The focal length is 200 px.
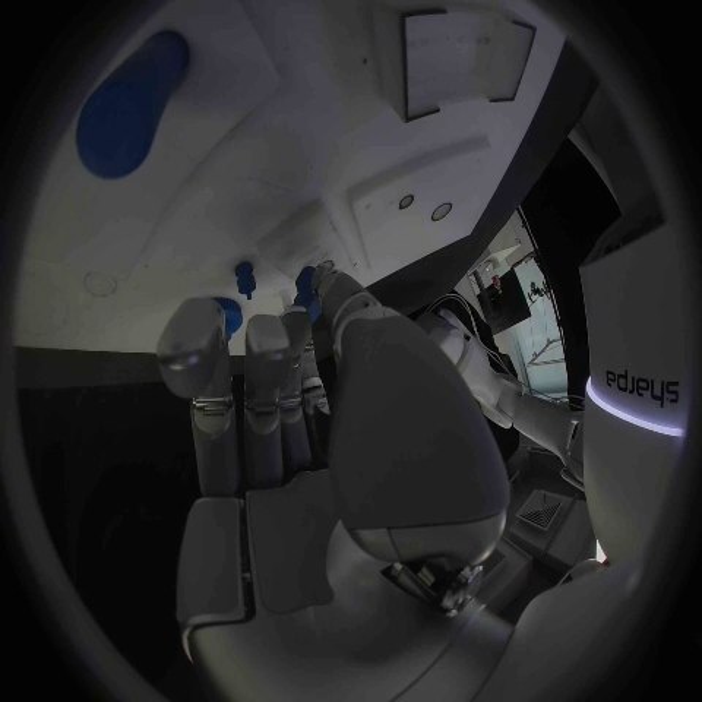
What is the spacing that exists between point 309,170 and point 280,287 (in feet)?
0.355

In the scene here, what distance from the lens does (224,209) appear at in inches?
3.36

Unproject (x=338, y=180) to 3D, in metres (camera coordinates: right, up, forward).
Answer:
(-0.004, 0.082, 0.103)

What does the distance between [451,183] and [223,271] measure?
0.186 m

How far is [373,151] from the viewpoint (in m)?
0.091

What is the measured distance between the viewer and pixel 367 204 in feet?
0.396

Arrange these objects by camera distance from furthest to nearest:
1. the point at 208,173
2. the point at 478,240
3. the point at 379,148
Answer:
the point at 478,240 → the point at 379,148 → the point at 208,173

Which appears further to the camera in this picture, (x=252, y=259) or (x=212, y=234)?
(x=252, y=259)

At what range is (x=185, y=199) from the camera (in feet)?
0.216

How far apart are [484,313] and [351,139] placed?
1.829 m

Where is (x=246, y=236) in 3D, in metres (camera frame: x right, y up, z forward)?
(-0.064, 0.059, 0.110)

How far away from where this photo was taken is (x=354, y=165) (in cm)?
9.7

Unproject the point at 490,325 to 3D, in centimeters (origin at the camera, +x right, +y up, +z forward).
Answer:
(125.1, 17.2, 143.4)

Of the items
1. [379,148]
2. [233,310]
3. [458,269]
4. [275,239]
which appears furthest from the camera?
[458,269]

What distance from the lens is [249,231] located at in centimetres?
10.8

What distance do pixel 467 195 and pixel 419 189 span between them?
0.069 metres

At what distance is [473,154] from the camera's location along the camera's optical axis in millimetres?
100

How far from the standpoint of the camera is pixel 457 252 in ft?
0.949

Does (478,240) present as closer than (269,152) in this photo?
No

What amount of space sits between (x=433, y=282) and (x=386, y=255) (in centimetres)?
26.0

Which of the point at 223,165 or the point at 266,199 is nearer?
the point at 223,165

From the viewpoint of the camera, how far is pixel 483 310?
1456mm

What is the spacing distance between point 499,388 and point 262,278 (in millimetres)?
578
